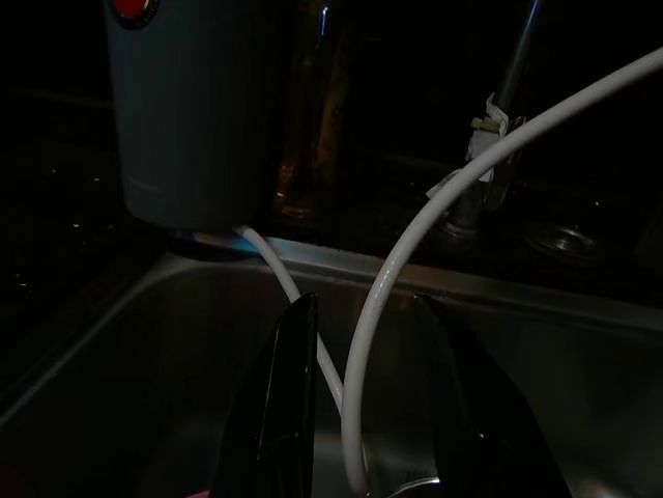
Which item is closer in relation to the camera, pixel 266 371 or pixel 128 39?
pixel 266 371

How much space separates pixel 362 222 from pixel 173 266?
0.589 feet

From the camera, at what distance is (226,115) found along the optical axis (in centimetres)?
29.8

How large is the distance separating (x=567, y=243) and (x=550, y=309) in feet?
0.27

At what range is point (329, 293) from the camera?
0.37 meters

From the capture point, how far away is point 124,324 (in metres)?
0.29

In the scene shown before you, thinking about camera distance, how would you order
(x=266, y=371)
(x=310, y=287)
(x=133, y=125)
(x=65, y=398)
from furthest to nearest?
(x=310, y=287)
(x=133, y=125)
(x=65, y=398)
(x=266, y=371)

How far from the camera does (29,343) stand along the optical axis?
0.719ft

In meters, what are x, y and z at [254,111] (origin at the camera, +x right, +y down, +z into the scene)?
(-0.057, -0.099, 0.310)

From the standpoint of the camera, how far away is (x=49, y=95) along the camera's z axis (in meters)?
0.44

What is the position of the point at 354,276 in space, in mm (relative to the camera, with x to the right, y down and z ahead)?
(22, 30, 371)

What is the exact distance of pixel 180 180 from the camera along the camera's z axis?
31.3 cm

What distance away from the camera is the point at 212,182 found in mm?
320

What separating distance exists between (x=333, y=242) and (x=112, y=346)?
0.19m

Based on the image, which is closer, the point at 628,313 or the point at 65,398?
the point at 65,398

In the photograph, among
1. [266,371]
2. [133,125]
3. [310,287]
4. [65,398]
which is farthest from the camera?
[310,287]

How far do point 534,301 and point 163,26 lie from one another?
36.6 centimetres

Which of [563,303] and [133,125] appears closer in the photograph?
[133,125]

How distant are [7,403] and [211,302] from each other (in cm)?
16.4

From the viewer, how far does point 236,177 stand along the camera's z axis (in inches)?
12.98

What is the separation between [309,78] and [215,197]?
0.12m

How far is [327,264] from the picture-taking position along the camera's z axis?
0.37 m

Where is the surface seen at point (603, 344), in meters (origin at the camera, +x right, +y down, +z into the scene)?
(0.242, 0.090, 0.364)
